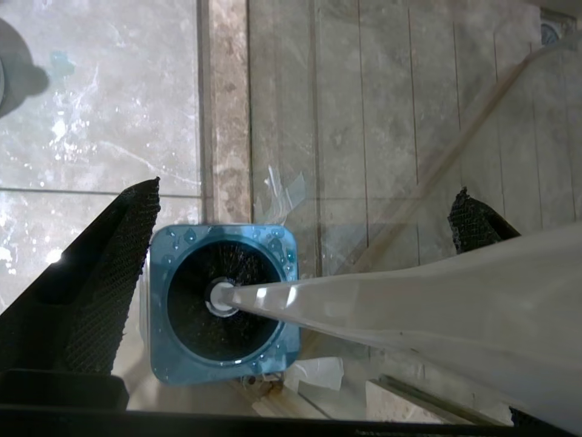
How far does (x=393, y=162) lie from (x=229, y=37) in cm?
25.7

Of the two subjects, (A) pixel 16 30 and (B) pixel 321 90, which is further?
(B) pixel 321 90

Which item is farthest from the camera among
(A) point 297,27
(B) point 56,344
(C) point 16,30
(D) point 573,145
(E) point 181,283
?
(D) point 573,145

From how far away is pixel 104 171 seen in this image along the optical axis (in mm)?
389

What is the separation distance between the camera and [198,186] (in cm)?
43.0

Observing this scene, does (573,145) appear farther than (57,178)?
Yes

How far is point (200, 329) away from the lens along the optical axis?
25.5cm

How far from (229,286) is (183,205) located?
0.605 ft

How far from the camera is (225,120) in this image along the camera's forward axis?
403 millimetres

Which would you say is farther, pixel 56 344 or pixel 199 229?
pixel 199 229

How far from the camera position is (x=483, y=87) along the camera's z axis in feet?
1.988

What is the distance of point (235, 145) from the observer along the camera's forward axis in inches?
15.96

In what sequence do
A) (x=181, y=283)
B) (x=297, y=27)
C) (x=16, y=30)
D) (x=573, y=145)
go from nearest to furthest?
(x=181, y=283), (x=16, y=30), (x=297, y=27), (x=573, y=145)

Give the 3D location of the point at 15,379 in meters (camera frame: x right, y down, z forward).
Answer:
(-0.044, 0.026, 0.059)

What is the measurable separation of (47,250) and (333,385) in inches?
11.47

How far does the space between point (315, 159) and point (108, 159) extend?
234 mm

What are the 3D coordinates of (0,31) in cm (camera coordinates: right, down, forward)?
(-28.1, -18.0, 35.7)

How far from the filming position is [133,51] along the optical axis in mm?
411

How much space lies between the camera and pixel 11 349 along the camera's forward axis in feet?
0.215

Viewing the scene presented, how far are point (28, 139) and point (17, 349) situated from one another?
37.3cm

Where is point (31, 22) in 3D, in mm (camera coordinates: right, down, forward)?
(-259, -195, 369)

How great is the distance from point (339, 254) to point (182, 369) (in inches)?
10.64

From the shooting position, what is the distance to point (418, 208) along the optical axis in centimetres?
53.2
